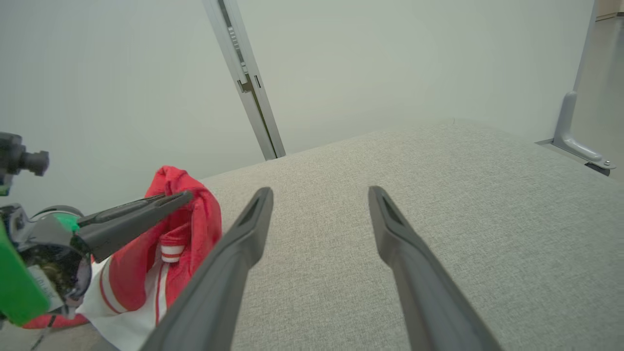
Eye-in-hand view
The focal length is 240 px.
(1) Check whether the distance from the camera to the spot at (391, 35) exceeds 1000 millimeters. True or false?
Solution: false
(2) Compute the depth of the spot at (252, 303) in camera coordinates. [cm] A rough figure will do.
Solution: about 22 centimeters
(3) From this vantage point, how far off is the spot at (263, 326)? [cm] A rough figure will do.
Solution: about 20 centimeters
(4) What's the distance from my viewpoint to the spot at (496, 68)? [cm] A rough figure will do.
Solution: about 72 centimeters
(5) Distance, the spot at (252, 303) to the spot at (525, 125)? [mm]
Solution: about 1052 millimeters
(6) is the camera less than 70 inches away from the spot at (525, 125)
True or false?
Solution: true
